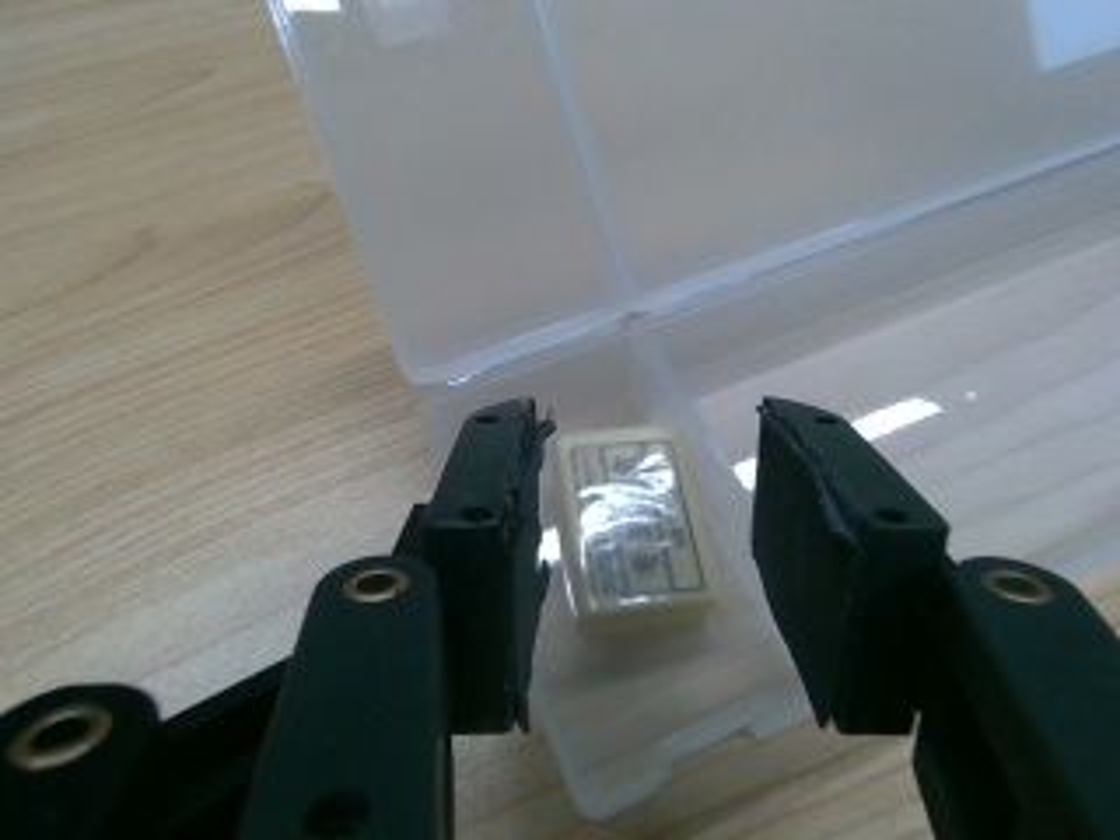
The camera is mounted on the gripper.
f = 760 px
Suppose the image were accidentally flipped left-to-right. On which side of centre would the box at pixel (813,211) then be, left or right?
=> left
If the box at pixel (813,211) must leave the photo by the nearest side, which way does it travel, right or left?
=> right
